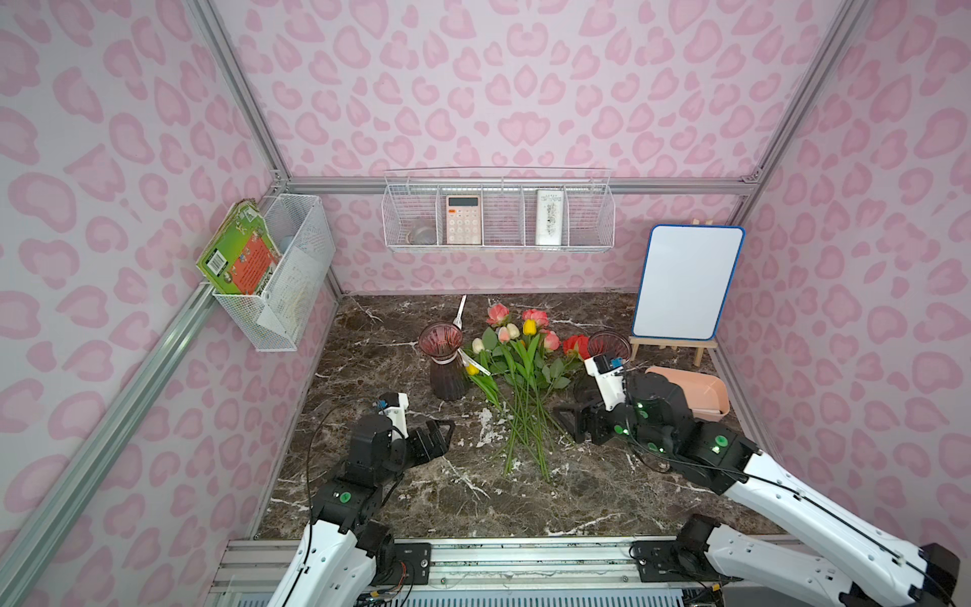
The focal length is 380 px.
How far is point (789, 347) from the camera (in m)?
0.91
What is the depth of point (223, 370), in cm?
78.3
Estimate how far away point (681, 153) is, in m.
0.93
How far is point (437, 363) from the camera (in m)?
0.87
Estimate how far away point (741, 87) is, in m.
0.82
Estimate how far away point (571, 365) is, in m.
1.02
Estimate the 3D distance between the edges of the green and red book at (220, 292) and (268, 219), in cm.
18.4
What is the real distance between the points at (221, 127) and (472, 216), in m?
0.55
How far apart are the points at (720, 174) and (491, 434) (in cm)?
88.1
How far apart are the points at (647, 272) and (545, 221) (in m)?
0.28
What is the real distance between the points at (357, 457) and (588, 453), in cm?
53.5
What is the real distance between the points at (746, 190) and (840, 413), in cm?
56.2
